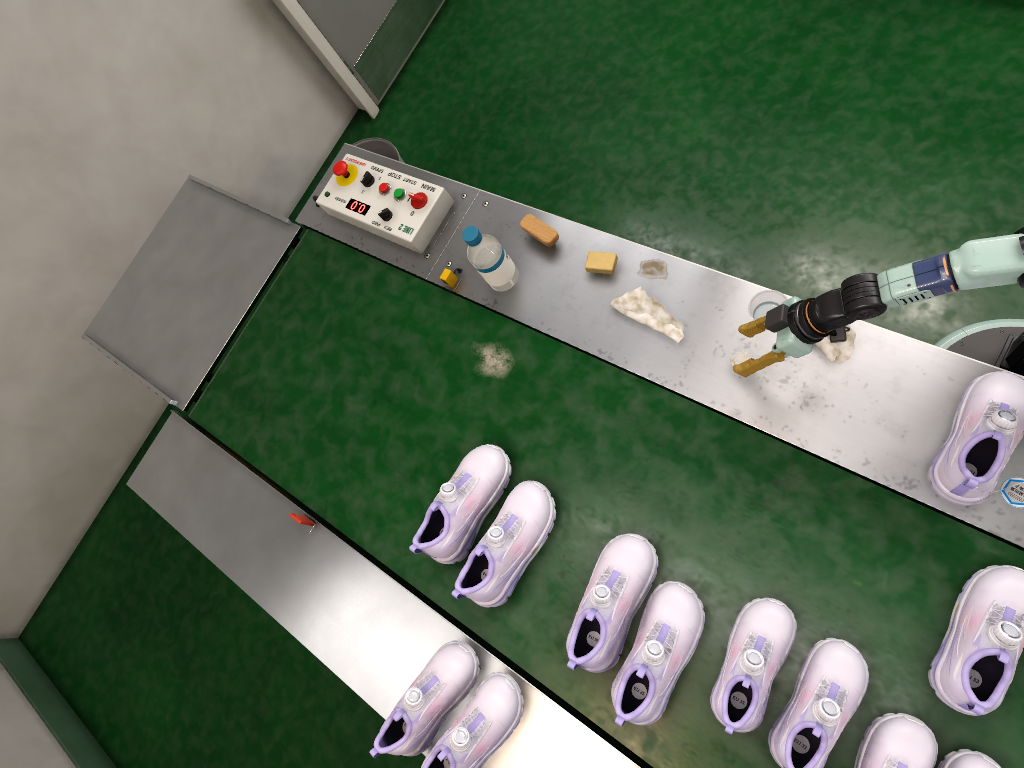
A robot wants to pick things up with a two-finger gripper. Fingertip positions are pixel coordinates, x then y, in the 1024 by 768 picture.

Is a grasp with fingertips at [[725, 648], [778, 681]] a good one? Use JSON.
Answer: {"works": true}

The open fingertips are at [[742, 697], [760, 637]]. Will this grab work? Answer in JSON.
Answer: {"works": true}

